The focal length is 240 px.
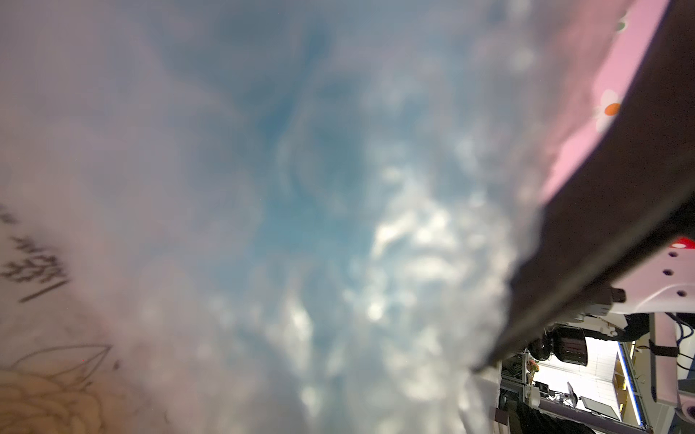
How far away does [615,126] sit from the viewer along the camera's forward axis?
9.8 centimetres

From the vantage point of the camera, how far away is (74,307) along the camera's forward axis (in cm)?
6.2

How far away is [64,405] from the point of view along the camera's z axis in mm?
60

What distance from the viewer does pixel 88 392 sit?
6.3 centimetres

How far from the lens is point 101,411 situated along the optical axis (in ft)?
0.21
